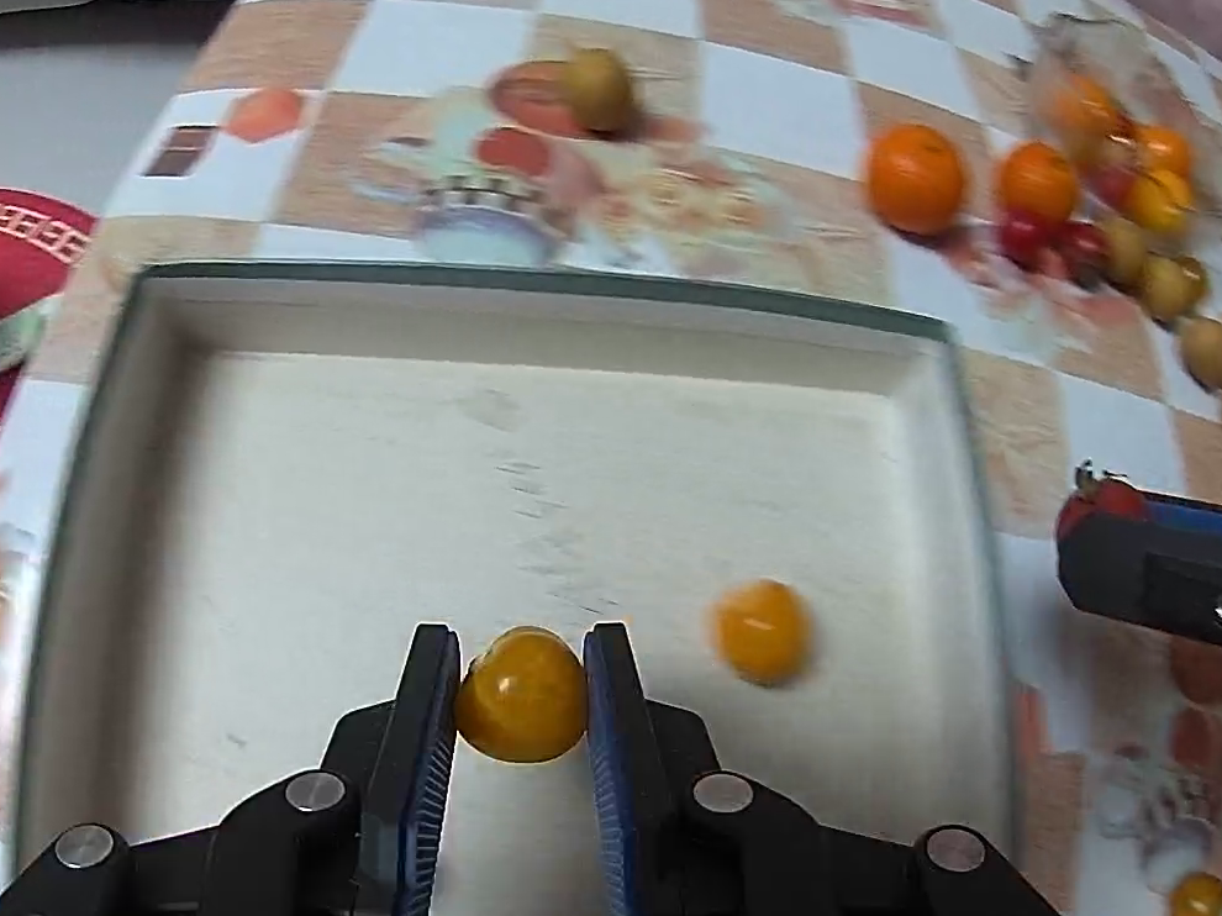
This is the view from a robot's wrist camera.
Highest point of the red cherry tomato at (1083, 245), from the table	1.8 cm
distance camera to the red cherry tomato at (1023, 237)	22.3 cm
